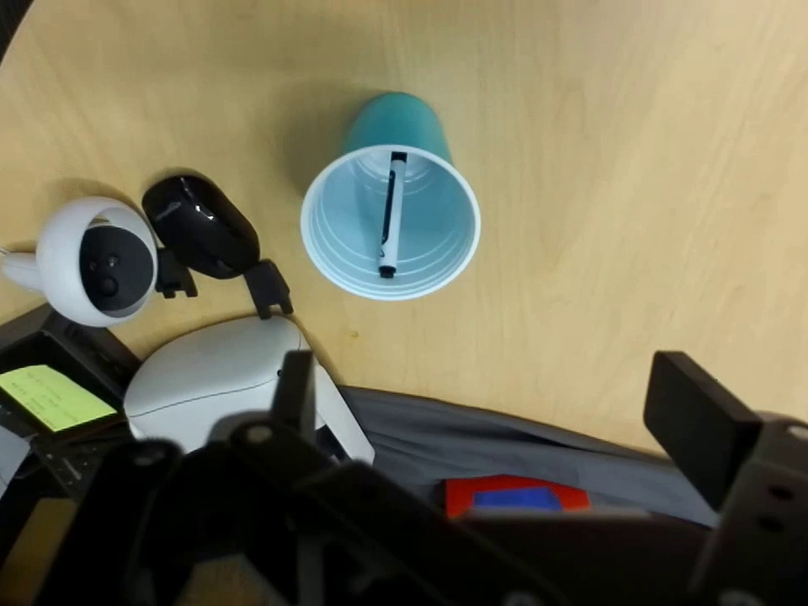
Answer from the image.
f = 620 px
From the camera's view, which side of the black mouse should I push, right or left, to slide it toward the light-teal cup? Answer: Left
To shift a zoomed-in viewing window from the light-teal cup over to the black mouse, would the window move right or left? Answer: Left
